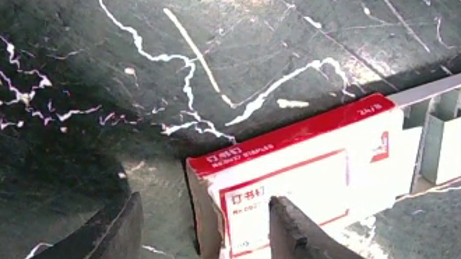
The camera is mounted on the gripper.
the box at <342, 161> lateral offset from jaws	Right by 0.042 m
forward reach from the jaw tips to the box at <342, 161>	0.020 m
